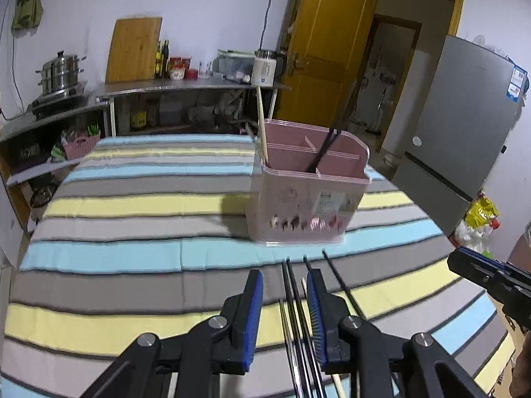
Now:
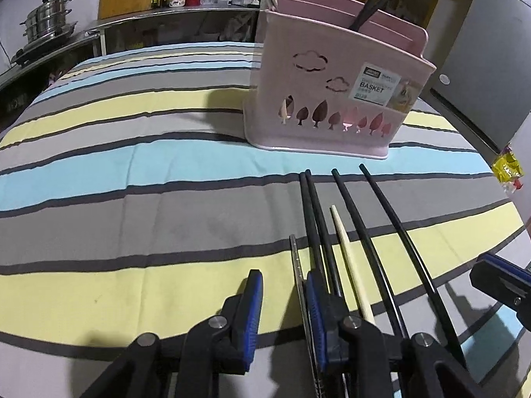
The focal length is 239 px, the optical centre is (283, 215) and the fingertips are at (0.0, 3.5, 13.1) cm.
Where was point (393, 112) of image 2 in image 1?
[344, 214]
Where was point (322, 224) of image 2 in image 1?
[296, 290]
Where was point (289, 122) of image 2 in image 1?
[276, 229]
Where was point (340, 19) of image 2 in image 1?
[307, 156]
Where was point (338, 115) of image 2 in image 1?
[306, 223]
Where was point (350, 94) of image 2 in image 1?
[312, 210]
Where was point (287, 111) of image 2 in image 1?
[275, 223]
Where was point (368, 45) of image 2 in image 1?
[321, 182]
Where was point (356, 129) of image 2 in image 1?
[318, 229]
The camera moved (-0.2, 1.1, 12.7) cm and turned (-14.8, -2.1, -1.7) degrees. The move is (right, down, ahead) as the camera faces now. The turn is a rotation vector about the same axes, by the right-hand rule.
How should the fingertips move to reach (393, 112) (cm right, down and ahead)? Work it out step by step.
In image 1: (344, 214)
Lens distortion: too large to triangulate
Depth ≈ 18.0 cm
Right of the camera ≈ 9.7 cm
Down from the camera ≈ -9.0 cm
From the fingertips = (right, down, depth) - fingertips = (9.7, -9.0, 18.0) - (0.0, 3.5, 13.1) = (9.7, -12.5, 4.9) cm
Between the fingers? no
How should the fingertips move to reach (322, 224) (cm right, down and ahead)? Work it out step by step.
In image 1: (296, 290)
Lens distortion: small
Corrected for the turn = (296, 290) rotated by (14.8, 2.1, 1.7) degrees = (303, 227)
Disparity in x = 303 - 322 = -19 px
Pixels from centre = 303 - 283 = 20 px
Depth = (focal length * move right - pixels from centre * move ahead) / disparity = (239 * (-0.2) - 20 * 12.7) / (-19) = (-47.8 - 254) / (-19) = -301.8 / (-19) = 15.9 cm
Right of the camera = (x - centre x) * depth / focal length = (322 - 283) * 15.9 / 239 = 2.6 cm
Down from the camera = (y - centre y) * depth / focal length = (224 - 215) * 15.9 / 239 = 0.6 cm
From the fingertips = (right, down, depth) - fingertips = (2.6, 0.6, 15.9) - (0.0, 3.5, 13.1) = (2.6, -2.9, 2.8) cm
Between the fingers? no
